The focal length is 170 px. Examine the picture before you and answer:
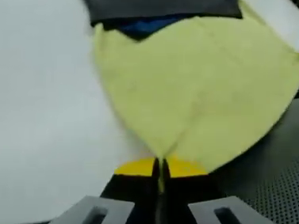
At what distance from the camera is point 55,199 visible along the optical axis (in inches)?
5.59

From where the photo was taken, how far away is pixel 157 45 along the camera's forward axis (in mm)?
213

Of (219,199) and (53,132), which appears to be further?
(53,132)

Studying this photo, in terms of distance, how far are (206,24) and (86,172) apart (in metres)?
0.272

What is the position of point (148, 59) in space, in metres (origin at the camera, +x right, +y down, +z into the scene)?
(-0.001, -0.064, 0.202)

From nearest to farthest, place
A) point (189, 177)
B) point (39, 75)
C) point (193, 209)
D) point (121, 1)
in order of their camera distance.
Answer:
point (193, 209), point (189, 177), point (39, 75), point (121, 1)

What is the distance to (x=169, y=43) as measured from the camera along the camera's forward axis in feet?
0.711

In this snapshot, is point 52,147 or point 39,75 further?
point 39,75

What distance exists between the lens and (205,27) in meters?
0.237

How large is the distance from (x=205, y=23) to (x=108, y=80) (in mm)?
183

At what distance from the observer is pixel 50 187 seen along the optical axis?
14.6 cm

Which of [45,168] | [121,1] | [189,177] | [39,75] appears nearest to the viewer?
[189,177]

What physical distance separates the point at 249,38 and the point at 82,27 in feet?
0.928

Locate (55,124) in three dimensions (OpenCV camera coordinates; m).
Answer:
(-0.106, 0.017, 0.169)

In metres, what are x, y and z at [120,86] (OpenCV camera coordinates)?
(-0.033, -0.029, 0.187)

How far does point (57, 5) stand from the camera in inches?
9.20

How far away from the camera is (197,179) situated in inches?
3.37

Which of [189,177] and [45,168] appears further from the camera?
[45,168]

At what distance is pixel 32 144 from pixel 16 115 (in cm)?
4.7

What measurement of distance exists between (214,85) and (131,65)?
0.102 metres

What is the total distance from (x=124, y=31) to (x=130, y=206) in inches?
8.62

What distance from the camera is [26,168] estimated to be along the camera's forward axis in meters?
0.147

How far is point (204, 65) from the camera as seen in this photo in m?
0.200
